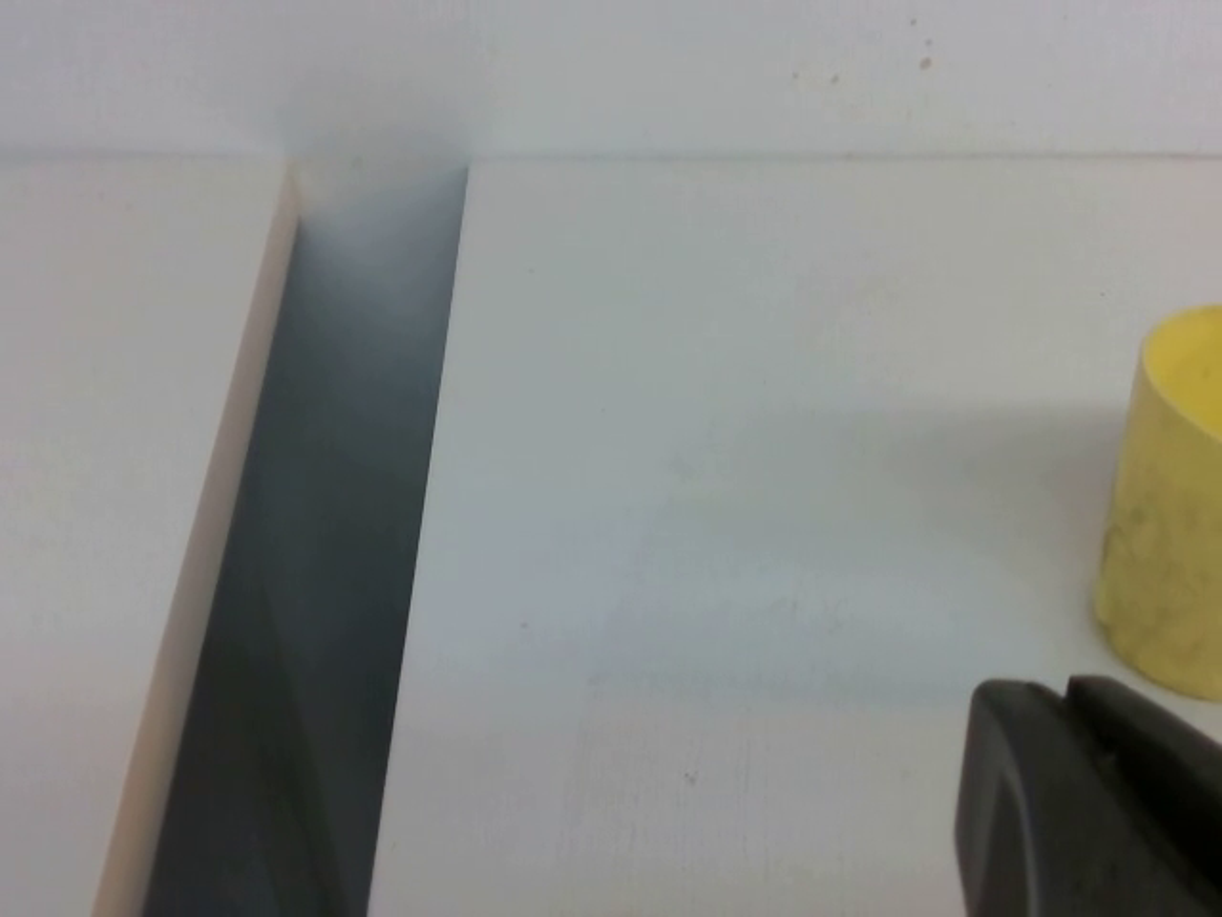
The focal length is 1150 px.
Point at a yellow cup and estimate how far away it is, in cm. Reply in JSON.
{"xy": [1163, 499], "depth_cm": 27.8}
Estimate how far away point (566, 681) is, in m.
0.32
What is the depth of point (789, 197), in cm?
53.9
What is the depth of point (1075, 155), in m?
0.57
